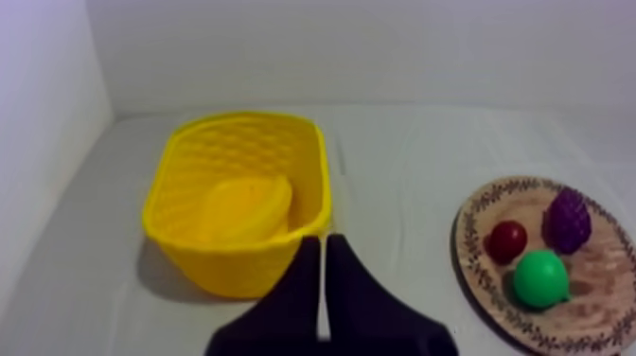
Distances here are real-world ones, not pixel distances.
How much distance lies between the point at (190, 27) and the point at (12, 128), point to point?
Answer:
Close to 41.4 centimetres.
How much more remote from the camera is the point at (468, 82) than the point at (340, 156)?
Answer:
Something like 10.1 centimetres.
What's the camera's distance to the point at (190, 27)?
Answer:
It's roughly 69.1 centimetres from the lens.
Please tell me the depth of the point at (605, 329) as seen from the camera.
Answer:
The point at (605, 329) sits about 32.7 centimetres away.
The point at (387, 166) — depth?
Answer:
About 64.0 centimetres from the camera.
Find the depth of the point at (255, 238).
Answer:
The depth is 48.7 centimetres.
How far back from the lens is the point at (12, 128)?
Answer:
It's roughly 45.0 centimetres from the lens.
